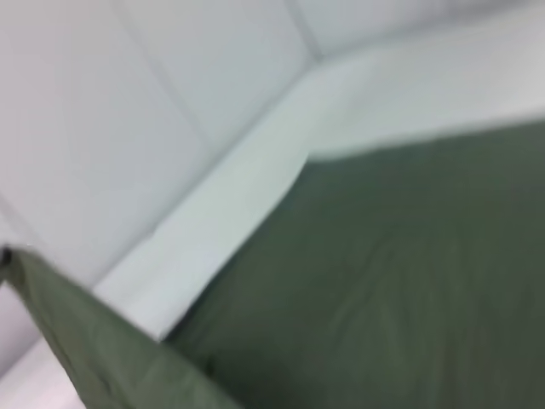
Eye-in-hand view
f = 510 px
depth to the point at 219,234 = 85 cm
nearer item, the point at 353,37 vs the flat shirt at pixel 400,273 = the flat shirt at pixel 400,273
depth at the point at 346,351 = 49 cm
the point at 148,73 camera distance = 104 cm
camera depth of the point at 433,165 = 65 cm
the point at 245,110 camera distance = 121 cm
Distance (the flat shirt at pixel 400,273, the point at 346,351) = 10 cm
